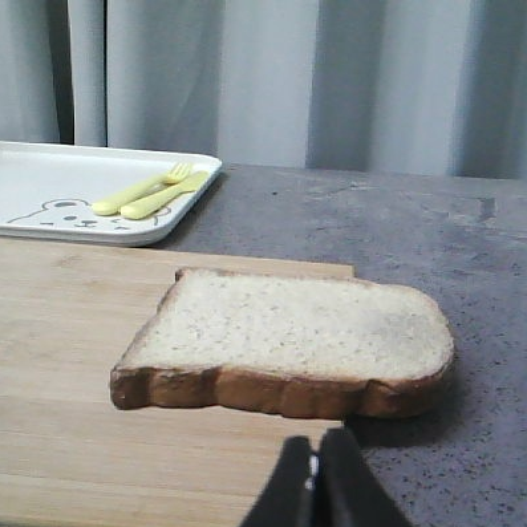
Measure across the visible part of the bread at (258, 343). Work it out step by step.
Real span ~ 13.5 cm
Opposite edges: (135, 337), (453, 354)
Span in pixels = sqrt((453 - 135)**2 + (354 - 337)**2) = 318 px
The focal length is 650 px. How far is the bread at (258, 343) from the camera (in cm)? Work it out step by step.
Depth = focal length * real span / span in pixels = 650 * 13.5 / 318 = 27.6 cm
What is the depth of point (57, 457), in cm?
23.0
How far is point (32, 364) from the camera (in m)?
0.29
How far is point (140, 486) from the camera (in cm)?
21.8
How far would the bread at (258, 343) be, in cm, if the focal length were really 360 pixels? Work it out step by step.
Depth = focal length * real span / span in pixels = 360 * 13.5 / 318 = 15.3 cm
